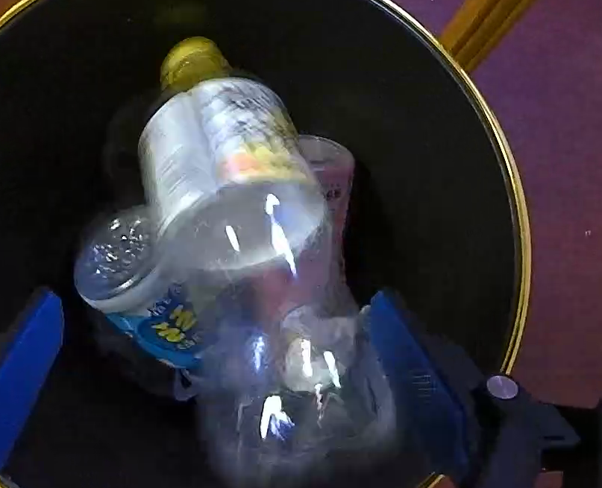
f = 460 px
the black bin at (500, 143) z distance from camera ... 0.17 m
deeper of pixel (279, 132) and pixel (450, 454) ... pixel (279, 132)
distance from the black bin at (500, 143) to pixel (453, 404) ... 0.12 m
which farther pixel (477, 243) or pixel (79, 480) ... pixel (477, 243)
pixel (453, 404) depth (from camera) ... 0.08 m
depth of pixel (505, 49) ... 1.02 m
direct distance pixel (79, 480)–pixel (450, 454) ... 0.14 m
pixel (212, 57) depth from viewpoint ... 0.19 m
